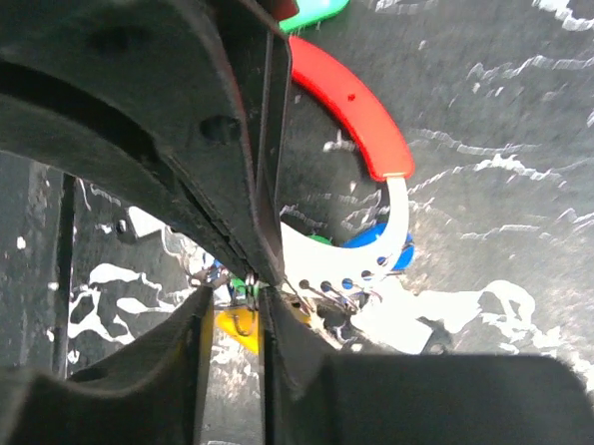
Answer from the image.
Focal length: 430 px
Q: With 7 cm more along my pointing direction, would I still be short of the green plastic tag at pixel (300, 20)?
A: Yes
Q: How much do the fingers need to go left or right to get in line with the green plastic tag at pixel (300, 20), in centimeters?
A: Right 2.9 cm
